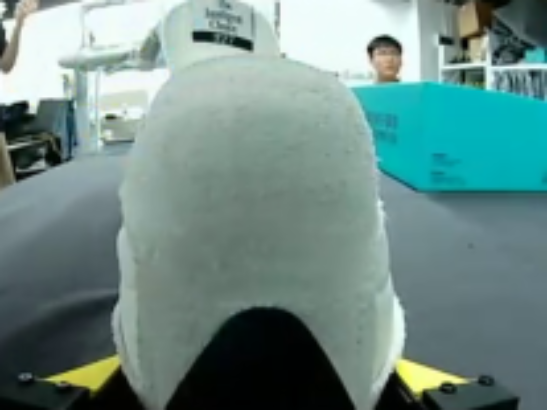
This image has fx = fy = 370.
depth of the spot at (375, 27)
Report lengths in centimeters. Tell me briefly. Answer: 449.5 cm, roughly.
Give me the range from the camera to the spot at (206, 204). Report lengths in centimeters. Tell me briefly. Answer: Roughly 7.0 cm.
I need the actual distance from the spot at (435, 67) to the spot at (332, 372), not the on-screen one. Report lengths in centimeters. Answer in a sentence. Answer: I'd say 544.3 cm.
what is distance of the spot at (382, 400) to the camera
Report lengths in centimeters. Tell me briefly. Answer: Somewhere near 9.1 cm.
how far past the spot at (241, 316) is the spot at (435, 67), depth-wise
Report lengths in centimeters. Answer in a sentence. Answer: The spot at (435, 67) is 452.7 cm farther back.
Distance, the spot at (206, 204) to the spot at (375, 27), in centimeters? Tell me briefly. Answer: Somewhere around 524.9 cm.
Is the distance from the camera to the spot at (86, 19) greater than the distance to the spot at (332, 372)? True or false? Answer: True
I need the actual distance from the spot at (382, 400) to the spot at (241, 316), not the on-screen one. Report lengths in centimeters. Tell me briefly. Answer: roughly 5.5 cm
